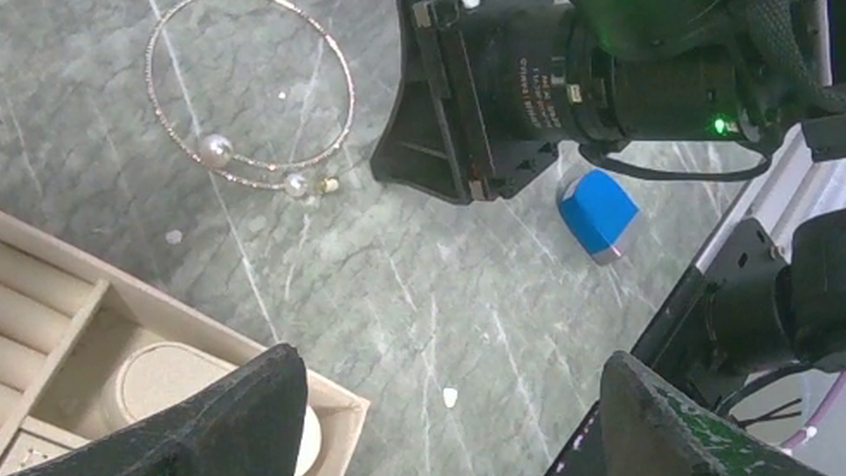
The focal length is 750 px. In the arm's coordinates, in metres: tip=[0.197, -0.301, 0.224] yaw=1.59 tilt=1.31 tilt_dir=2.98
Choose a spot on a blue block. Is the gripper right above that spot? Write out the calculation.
Blue block: at (597, 207)
Where the gripper would land: (190, 462)
Error right in the image ≈ 0.215 m
Error up in the image ≈ 0.172 m
Image right, in the arm's axes = (cos(yaw), sin(yaw)) = (cos(1.59), sin(1.59)) = (-0.019, 1.000)
Image up, in the arm's axes = (-sin(yaw), cos(yaw)) = (-1.000, -0.019)
Move = error right × image right + error up × image up = 0.215 × (-0.019, 1.000) + 0.172 × (-1.000, -0.019) = (-0.176, 0.212) m
Goal = tip + move = (0.197, -0.301) + (-0.176, 0.212) = (0.021, -0.089) m
Length of the move = √((-0.176)² + 0.212²) = 0.276 m
Lined up (within 0.02 m)? 0.276 ≥ 0.02, so no
